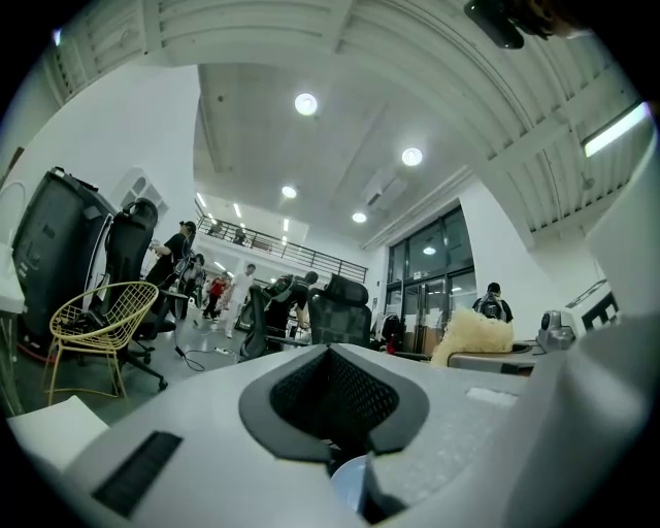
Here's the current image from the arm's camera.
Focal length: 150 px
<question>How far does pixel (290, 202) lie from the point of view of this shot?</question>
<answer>608.5 cm</answer>
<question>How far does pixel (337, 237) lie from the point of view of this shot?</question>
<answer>669.1 cm</answer>
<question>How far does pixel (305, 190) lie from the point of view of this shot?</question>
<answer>568.2 cm</answer>
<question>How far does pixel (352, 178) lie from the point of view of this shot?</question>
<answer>491.1 cm</answer>
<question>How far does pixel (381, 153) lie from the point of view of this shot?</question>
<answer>384.0 cm</answer>
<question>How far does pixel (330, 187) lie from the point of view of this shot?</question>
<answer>542.1 cm</answer>
